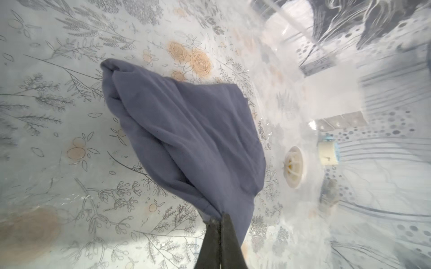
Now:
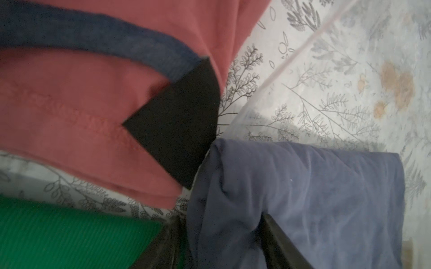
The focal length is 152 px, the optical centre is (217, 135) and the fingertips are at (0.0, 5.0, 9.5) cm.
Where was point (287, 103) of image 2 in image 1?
[41, 72]
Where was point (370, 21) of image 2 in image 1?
[138, 10]
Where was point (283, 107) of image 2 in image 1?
[37, 76]
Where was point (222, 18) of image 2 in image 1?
out of view
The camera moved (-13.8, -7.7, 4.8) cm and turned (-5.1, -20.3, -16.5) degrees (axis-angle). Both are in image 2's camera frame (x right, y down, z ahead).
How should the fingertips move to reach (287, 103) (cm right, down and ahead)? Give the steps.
In image 1: (41, 72)
Lens distortion: small
Corrected for the turn = (41, 72) rotated by (5.1, 20.3, 16.5) degrees = (147, 42)
Shift in x = 147 - 287 = -140 px
Pixels from centre = 147 - 217 = -70 px
Depth = (focal length * move right - pixels from centre * move ahead) / shift = (152 * (-13.8) - (-70) * 4.8) / (-140) = (-2097.6 - (-336)) / (-140) = -1761.6 / (-140) = 12.6 cm
Right of the camera ~ 5.8 cm
Down from the camera ~ -2.5 cm
Offset = (right, down, depth) - fingertips = (5.8, -2.5, 12.6) - (0.0, 5.0, 9.5) = (5.8, -7.5, 3.1) cm
Would closing now pinch that exact spot? no
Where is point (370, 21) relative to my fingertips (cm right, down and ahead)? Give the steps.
In image 1: (138, 10)
Lens distortion: small
Corrected for the turn = (138, 10) rotated by (5.1, 20.3, 16.5) degrees = (233, -14)
Shift in x = 233 - 370 = -137 px
Pixels from centre = 233 - 217 = 16 px
Depth = (focal length * move right - pixels from centre * move ahead) / shift = (152 * (-13.8) - 16 * 4.8) / (-137) = (-2097.6 - 76.8) / (-137) = -2174.4 / (-137) = 15.9 cm
Right of the camera ~ 16.1 cm
Down from the camera ~ -11.2 cm
Offset = (right, down, depth) - fingertips = (16.1, -11.2, 15.9) - (0.0, 5.0, 9.5) = (16.1, -16.2, 6.4) cm
Would closing now pinch that exact spot? no
